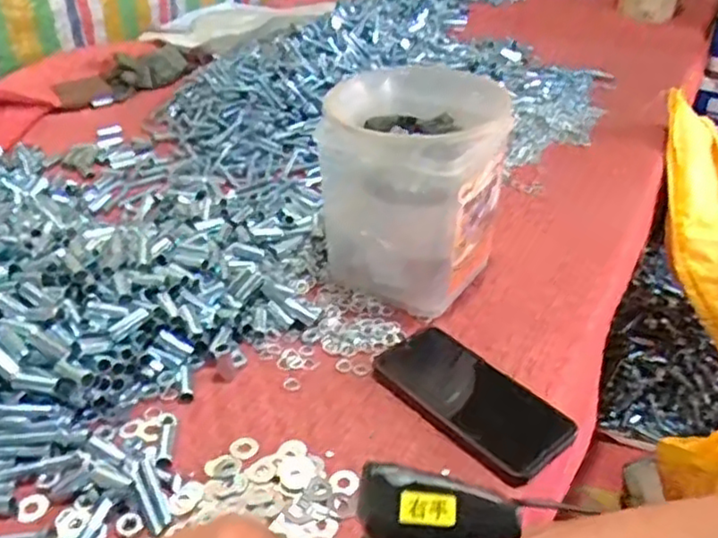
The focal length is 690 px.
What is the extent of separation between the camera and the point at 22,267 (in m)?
0.64

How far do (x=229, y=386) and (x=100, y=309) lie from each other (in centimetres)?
12.6

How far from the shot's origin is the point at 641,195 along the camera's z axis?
0.81m

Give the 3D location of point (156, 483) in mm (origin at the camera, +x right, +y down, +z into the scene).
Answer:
(-146, 155, 503)

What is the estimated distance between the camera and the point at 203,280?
0.66 metres

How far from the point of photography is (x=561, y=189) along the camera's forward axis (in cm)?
84.2

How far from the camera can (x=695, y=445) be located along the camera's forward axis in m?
0.79

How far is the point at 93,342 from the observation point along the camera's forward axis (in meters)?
0.57

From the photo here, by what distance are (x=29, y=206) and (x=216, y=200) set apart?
215mm

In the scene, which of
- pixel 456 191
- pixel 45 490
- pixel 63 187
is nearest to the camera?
pixel 45 490

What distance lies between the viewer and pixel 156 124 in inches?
40.52

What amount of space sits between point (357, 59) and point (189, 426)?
2.307ft

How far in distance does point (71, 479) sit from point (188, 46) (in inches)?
34.77

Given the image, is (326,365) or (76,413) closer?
(76,413)

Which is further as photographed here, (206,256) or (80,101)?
(80,101)

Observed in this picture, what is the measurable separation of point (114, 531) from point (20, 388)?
14.4 centimetres

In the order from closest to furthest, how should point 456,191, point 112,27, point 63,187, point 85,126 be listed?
point 456,191
point 63,187
point 85,126
point 112,27

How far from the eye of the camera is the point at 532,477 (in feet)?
1.65

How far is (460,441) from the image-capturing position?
0.53 metres

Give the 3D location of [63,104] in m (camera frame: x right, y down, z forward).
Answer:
(-0.453, -0.253, 1.072)

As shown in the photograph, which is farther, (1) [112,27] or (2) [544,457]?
(1) [112,27]

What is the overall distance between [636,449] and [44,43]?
1.14 meters

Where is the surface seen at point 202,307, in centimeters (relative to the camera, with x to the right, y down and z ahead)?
(-14.3, 3.6, 63.4)
